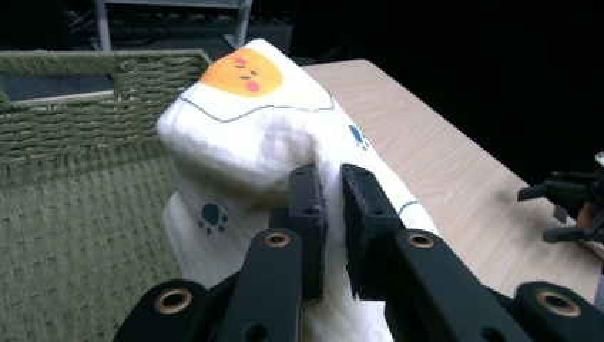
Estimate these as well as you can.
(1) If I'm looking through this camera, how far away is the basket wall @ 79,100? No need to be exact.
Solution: 29 cm, roughly.
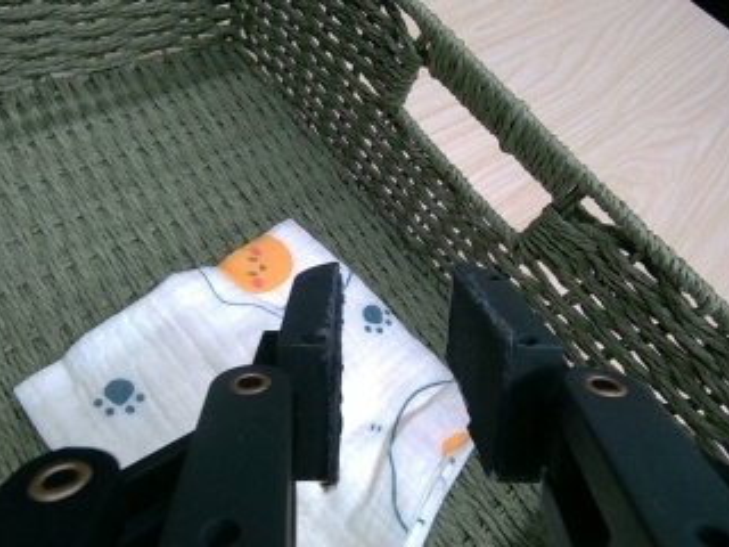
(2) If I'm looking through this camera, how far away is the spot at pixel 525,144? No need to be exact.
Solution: 19 cm, roughly.
